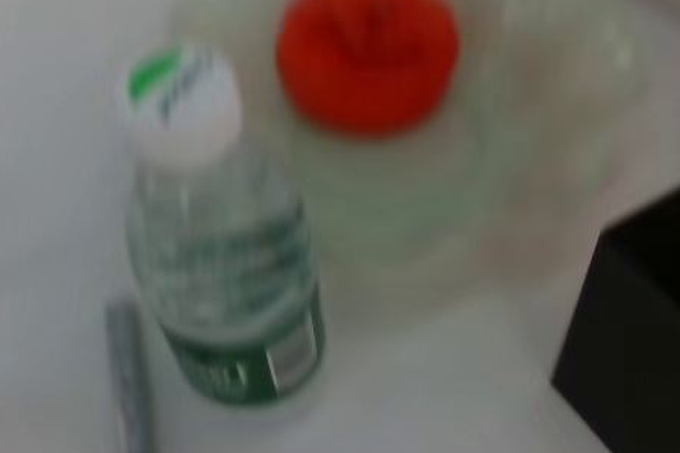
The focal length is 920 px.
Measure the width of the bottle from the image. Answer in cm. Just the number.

5.6

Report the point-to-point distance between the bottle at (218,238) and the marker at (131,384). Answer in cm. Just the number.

11.2

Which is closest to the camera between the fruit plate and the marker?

marker

